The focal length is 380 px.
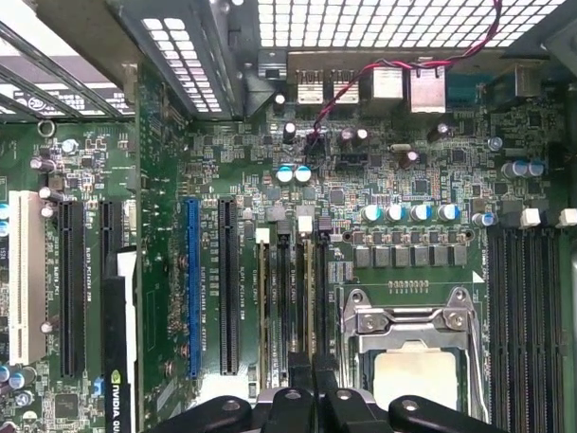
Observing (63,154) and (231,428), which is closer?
(231,428)

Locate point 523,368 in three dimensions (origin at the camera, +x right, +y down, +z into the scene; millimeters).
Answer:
(126, 81, 198)

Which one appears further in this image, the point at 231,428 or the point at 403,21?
the point at 403,21

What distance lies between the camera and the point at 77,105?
17.9 centimetres

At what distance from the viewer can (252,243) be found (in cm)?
19.9

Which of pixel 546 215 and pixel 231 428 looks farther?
pixel 546 215

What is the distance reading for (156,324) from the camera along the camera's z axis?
14.0 centimetres

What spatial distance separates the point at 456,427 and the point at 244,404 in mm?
57

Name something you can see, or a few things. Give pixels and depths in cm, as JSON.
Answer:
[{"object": "processor socket", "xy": [406, 323], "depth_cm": 19.5}]

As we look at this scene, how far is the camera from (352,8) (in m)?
0.137

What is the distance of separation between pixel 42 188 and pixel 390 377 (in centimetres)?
20.7

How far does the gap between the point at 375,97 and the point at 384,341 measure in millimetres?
122

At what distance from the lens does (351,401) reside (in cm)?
11.1

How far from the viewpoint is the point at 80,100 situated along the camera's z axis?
0.173 metres

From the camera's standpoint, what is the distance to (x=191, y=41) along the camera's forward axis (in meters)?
0.119

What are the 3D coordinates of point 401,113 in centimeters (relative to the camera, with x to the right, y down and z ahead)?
(5.6, -5.1, 18.8)

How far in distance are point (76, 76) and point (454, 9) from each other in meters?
0.146

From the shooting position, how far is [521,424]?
0.646ft
